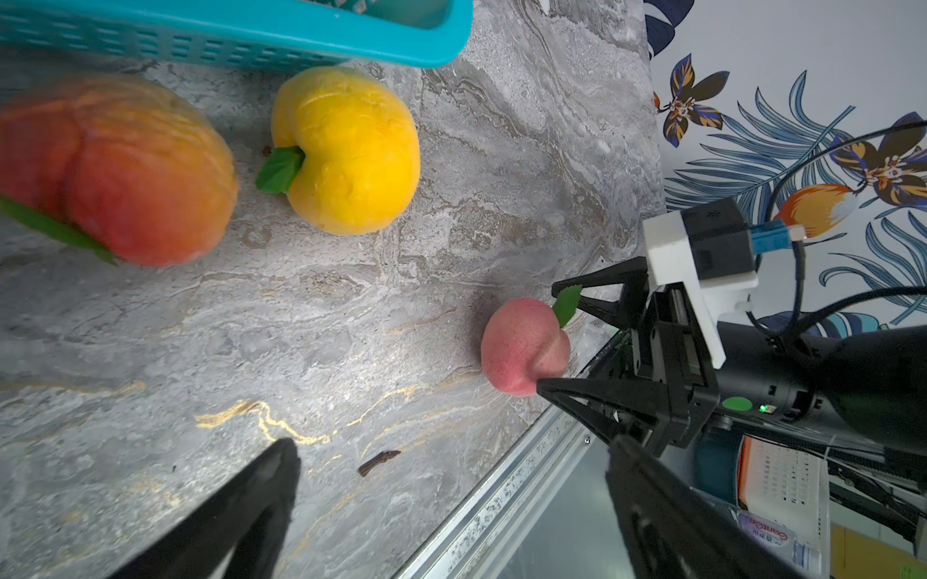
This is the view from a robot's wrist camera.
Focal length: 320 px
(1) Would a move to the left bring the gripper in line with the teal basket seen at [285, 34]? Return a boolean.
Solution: True
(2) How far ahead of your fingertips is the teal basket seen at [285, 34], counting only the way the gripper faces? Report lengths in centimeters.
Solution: 5.8 centimeters or so.
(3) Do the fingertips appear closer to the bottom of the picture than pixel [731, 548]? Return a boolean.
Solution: False.
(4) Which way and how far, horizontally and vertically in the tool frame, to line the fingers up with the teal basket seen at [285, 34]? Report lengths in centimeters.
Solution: Move the gripper 5.3 centimeters to the left and 10.5 centimeters up.
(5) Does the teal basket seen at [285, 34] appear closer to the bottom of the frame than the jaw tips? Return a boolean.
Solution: False.
